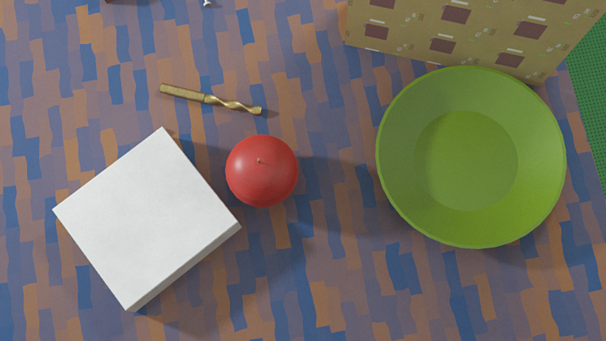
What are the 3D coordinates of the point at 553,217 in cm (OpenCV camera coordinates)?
(23.3, 4.4, 62.9)

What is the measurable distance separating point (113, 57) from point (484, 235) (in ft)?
1.305

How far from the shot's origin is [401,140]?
0.639m

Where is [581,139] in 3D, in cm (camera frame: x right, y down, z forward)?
(26.6, -3.0, 64.7)

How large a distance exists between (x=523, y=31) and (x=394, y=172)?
16.6 cm

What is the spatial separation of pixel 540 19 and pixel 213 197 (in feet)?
1.028

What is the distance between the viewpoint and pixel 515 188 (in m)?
0.631

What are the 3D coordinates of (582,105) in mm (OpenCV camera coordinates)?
(649, -152, 1572)

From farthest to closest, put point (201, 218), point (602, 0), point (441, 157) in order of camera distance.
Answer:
point (441, 157)
point (201, 218)
point (602, 0)

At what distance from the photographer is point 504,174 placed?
636 millimetres

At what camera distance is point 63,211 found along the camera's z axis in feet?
1.990

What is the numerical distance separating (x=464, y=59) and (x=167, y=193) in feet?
0.998

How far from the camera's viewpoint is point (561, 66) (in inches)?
26.18

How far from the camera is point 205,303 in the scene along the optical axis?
617 millimetres

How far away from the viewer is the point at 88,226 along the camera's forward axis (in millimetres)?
603

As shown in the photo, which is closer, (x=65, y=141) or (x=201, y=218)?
(x=201, y=218)

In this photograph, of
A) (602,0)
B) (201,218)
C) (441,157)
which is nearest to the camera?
(602,0)

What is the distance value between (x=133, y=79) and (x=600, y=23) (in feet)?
4.329

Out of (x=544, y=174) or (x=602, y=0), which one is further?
(x=544, y=174)

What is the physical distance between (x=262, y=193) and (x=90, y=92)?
21.6 cm

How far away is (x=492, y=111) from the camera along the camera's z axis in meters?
0.649

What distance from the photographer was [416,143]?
64.5 centimetres
